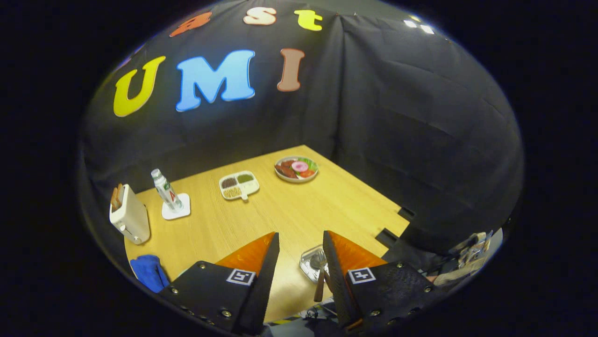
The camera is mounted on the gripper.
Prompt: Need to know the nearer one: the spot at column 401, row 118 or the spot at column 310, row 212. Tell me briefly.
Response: the spot at column 310, row 212

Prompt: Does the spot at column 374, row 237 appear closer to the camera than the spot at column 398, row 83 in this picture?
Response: yes

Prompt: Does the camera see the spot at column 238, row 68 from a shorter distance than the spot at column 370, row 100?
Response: yes

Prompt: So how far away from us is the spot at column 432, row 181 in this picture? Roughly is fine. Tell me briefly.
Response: Around 64 centimetres.

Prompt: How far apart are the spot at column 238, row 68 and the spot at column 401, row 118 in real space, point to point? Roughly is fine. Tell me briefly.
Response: That's roughly 87 centimetres.

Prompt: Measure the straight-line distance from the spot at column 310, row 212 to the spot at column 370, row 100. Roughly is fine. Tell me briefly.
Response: 76 centimetres or so.

